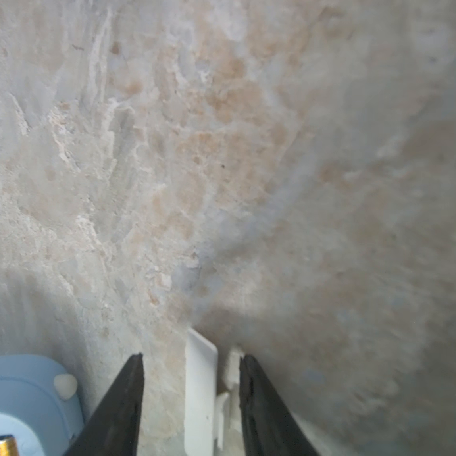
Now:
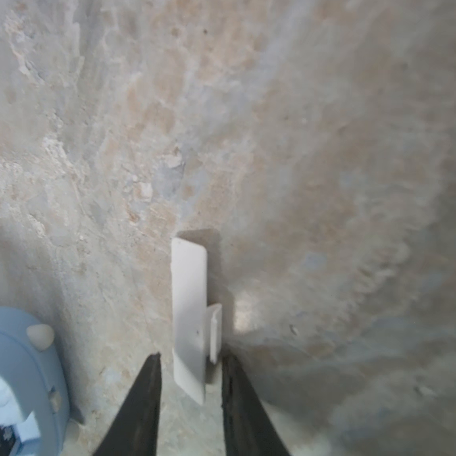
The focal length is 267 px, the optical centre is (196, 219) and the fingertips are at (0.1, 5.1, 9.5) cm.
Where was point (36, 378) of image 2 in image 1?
[60, 427]
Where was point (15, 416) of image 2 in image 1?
out of view
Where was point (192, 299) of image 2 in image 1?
[203, 387]
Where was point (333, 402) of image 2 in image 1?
out of view
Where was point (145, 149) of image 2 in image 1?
[166, 246]
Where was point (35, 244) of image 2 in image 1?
[63, 300]
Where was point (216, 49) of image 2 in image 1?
[232, 183]
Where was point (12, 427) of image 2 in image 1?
out of view
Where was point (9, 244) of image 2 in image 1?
[40, 295]
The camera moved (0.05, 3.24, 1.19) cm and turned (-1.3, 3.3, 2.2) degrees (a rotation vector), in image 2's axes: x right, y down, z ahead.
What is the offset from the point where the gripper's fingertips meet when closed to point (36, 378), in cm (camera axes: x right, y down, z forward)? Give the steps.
In image 1: (60, 427)
Lens distortion: small, but non-square pixels can throw off triangulation
Depth ≈ 12.4 cm
Right of the camera ≈ -7.4 cm
Down from the camera ≈ 6.9 cm
Offset = (right, down, depth) − fingertips = (-7.4, 6.9, 12.4) − (0.1, 5.1, 9.5) = (-7.5, 1.8, 2.9) cm
Is that point where the fingertips would close? no
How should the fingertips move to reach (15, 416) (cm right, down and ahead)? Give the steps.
In image 1: out of view, so can't triangulate
Depth ≈ 11.3 cm
Right of the camera ≈ -7.6 cm
Down from the camera ≈ 7.8 cm
Offset = (right, down, depth) − fingertips = (-7.6, 7.8, 11.3) − (0.1, 5.1, 9.5) = (-7.7, 2.7, 1.8) cm
Is that point where the fingertips would close? no
